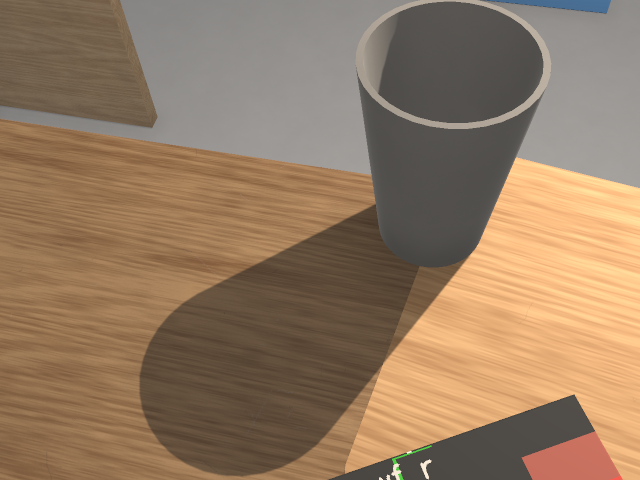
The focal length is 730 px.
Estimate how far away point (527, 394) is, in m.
0.332
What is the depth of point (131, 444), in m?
0.327
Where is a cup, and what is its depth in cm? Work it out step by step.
Pixel: (446, 83)
Edge pixels: (360, 94), (514, 160)
Size in the image = sqrt((514 - 360)**2 + (160 - 94)**2) = 168 px
Real size ~ 7.3 cm
Distance from the camera = focal length * real size / size in the image = 730 * 7.3 / 168 = 31.7 cm
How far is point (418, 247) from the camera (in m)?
0.357
